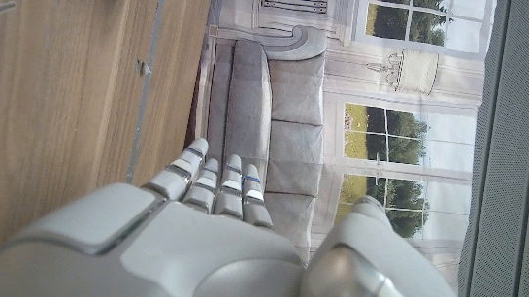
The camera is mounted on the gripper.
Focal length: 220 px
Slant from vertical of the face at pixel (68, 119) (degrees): 90
